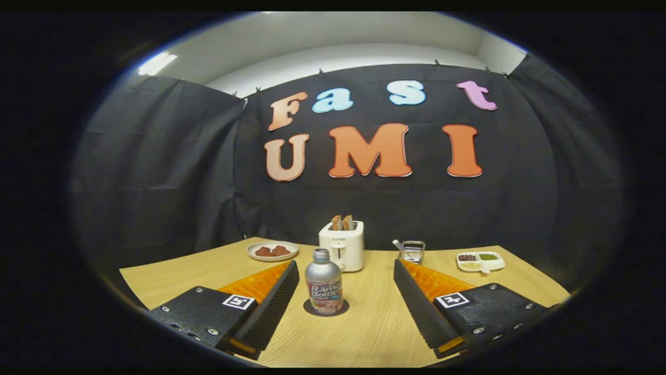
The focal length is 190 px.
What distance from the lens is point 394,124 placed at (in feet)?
2.345

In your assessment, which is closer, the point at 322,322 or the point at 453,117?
the point at 322,322

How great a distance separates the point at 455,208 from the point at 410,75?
696mm

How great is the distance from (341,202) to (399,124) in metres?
0.454

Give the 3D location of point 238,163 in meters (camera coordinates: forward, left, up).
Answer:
(1.046, 0.569, 0.173)

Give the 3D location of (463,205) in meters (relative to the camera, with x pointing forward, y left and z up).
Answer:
(0.623, -0.516, -0.073)

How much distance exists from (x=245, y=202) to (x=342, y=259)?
2.451 feet

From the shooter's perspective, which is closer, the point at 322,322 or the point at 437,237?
the point at 322,322

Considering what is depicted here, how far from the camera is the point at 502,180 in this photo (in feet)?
1.810

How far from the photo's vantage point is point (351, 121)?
787mm

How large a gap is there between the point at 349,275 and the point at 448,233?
45.4cm

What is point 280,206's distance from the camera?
965mm

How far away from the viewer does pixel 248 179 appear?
103.0cm

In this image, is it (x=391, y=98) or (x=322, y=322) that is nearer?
(x=322, y=322)

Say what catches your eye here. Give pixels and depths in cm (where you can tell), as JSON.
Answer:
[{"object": "divided snack tray", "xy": [480, 261]}, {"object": "wooden table", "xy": [371, 329]}, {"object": "white toaster", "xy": [343, 245], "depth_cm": 50.7}]

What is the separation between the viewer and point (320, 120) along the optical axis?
844 mm

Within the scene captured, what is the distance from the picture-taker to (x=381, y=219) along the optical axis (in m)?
0.758

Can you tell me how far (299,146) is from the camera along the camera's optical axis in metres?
0.892
